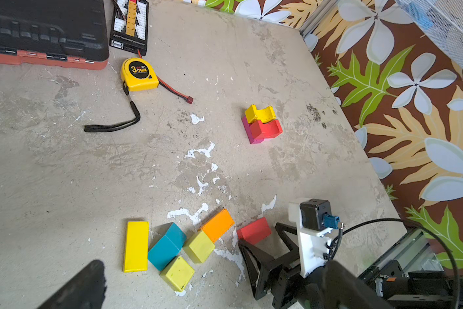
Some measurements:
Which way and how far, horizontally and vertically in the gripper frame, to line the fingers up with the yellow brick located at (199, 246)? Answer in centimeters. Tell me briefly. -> Shift 1.8 centimeters to the left and 16.7 centimeters down.
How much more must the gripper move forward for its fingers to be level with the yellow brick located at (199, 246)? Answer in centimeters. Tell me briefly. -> 16.0 centimeters more.
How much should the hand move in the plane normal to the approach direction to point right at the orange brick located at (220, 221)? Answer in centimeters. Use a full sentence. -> Move the gripper 1.4 centimeters to the right and 17.2 centimeters down.
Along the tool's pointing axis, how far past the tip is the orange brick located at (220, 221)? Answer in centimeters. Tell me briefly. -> It's 20.9 centimeters.
